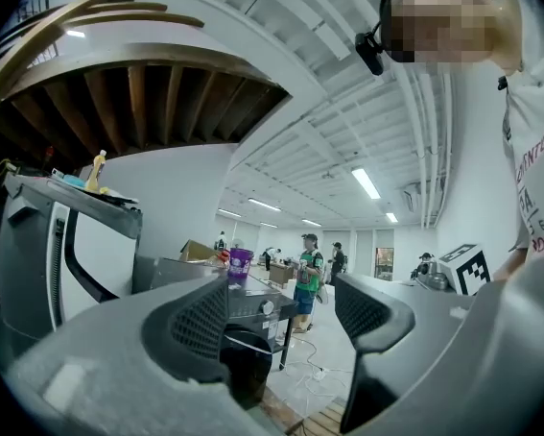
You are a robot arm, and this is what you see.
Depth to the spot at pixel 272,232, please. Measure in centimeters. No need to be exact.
571

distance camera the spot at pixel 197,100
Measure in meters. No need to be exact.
0.94

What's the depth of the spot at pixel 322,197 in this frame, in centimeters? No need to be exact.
366

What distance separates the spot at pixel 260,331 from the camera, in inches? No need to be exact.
23

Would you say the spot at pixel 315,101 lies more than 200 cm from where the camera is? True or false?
False

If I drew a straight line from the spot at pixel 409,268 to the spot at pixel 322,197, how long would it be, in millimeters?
3835

